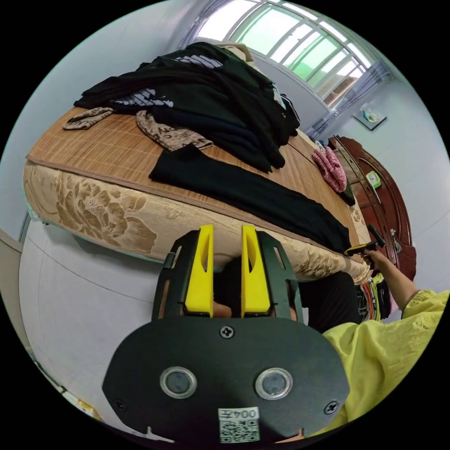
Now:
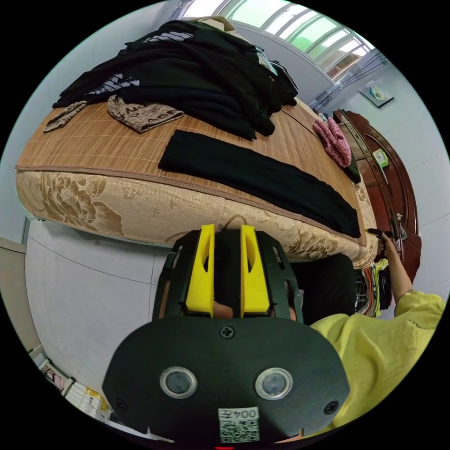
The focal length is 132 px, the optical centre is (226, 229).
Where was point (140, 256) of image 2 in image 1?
[147, 275]
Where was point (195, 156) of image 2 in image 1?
[229, 186]
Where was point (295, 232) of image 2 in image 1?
[305, 253]
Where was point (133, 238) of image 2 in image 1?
[160, 257]
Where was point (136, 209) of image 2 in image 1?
[175, 229]
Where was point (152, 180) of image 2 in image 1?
[194, 204]
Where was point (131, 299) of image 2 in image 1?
[135, 318]
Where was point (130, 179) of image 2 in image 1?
[172, 200]
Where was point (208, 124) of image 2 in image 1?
[233, 156]
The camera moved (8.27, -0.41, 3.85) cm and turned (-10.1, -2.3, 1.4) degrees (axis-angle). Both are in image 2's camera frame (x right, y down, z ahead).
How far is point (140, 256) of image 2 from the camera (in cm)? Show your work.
Match in image 1: (147, 275)
Lens distortion: too large to triangulate
Depth ≈ 67.8 cm
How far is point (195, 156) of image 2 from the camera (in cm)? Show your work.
Match in image 1: (229, 186)
Lens distortion: too large to triangulate
Depth ≈ 25.5 cm
